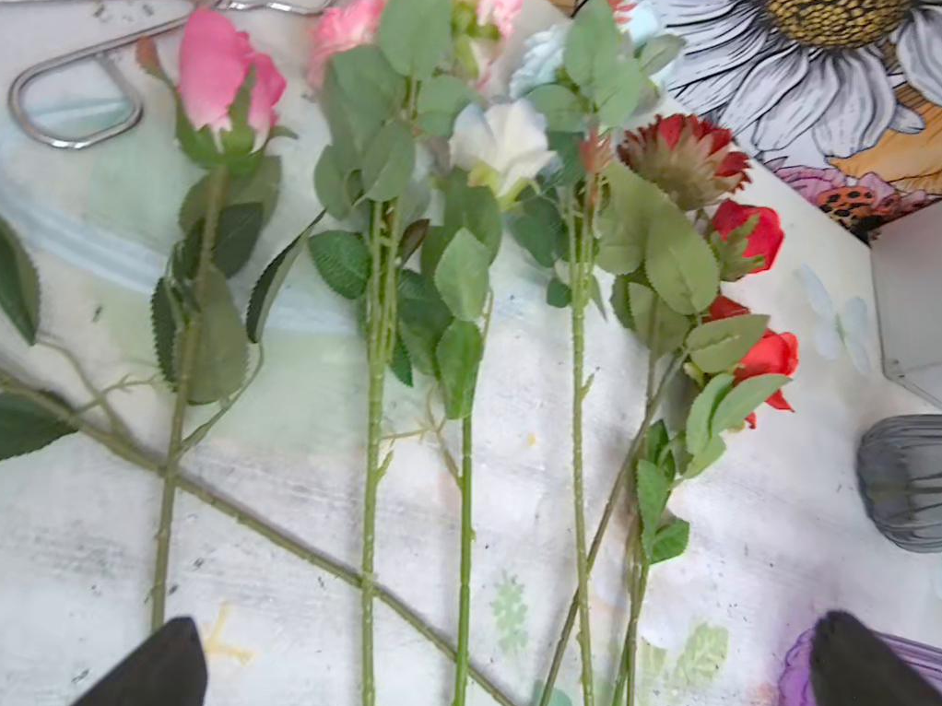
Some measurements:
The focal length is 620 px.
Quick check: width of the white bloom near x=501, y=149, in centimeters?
about 4.8 centimeters
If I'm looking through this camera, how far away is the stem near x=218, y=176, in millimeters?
about 278 millimeters
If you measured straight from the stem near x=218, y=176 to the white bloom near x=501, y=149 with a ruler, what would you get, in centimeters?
about 14.0 centimeters
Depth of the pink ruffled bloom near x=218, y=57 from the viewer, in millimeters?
about 267 millimeters
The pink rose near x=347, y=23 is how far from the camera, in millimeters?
about 306 millimeters
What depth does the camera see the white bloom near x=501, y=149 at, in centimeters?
about 33.6 centimeters
